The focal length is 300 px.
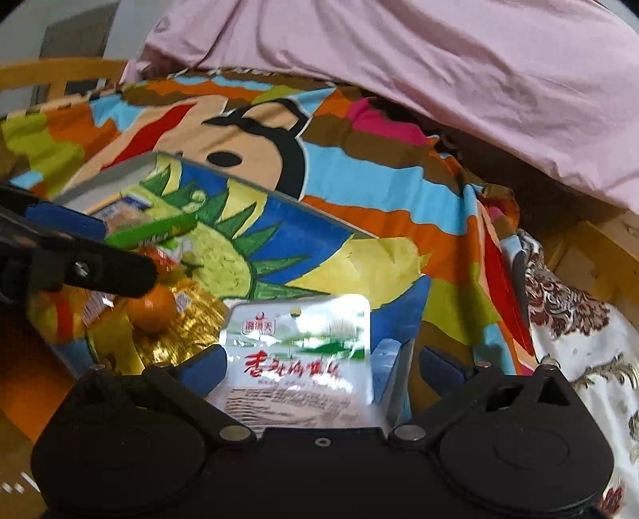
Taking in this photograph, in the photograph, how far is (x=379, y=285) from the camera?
26.9 cm

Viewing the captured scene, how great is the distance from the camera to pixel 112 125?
0.342 meters

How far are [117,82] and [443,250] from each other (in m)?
0.854

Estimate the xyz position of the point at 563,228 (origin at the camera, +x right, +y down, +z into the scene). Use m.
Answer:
(0.490, -0.095, 0.457)

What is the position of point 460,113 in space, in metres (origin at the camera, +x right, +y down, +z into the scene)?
(0.237, -0.278, 0.421)

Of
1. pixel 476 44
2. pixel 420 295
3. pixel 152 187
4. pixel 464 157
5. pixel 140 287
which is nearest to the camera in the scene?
pixel 140 287

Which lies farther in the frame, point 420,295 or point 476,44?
point 476,44

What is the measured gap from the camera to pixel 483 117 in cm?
41.0

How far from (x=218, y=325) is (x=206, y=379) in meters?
0.092

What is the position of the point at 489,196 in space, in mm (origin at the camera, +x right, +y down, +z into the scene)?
(298, -141, 462)

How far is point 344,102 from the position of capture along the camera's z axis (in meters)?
0.437

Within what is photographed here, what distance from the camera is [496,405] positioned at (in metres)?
0.074

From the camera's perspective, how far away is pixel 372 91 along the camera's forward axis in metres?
0.463

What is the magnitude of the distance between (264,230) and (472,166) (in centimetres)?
48.9

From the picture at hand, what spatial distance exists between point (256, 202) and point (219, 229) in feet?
0.173

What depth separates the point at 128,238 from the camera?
0.204 m

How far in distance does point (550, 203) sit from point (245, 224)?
0.640m

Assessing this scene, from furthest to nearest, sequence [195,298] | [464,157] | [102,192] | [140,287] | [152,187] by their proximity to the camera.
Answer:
[464,157], [152,187], [102,192], [195,298], [140,287]

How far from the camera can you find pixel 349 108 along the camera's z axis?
1.407ft

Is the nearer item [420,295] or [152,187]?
[420,295]

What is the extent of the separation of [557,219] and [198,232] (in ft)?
2.164

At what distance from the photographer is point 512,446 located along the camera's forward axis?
0.144ft

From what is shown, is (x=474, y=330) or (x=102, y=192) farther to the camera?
(x=102, y=192)
